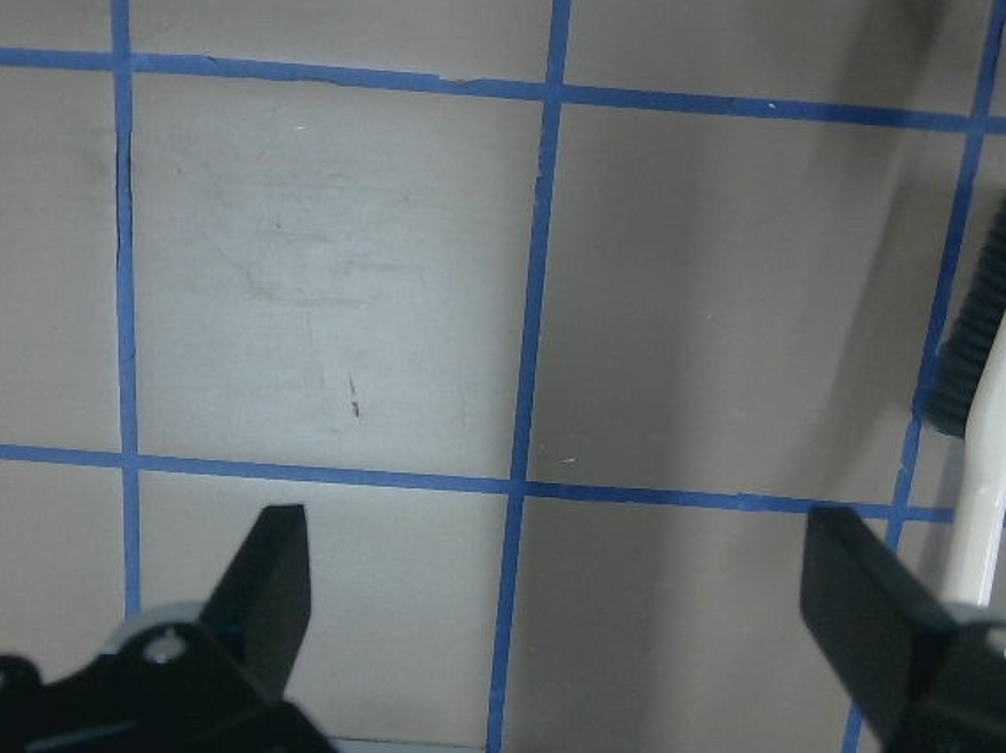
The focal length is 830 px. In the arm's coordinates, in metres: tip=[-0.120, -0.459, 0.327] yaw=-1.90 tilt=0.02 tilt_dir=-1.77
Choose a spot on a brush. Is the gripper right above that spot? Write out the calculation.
Brush: pixel (985, 399)
Going straight down, the gripper lands at: (515, 280)
Gap right in the image ≈ 0.248 m
Gap up in the image ≈ -0.061 m
Image right, in the arm's axes = (cos(yaw), sin(yaw)) = (cos(-1.90), sin(-1.90)) = (-0.323, -0.946)
Image up, in the arm's axes = (-sin(yaw), cos(yaw)) = (0.946, -0.323)
Move = gap right · image right + gap up · image up = 0.248 · (-0.323, -0.946) + (-0.061) · (0.946, -0.323) = (-0.138, -0.215) m
New position = tip + move = (-0.120, -0.459) + (-0.138, -0.215) = (-0.258, -0.674) m
Length of the move = √((-0.138)² + (-0.215)²) = 0.255 m
Lined up (within 0.02 m)? 0.255 ≥ 0.02, so no
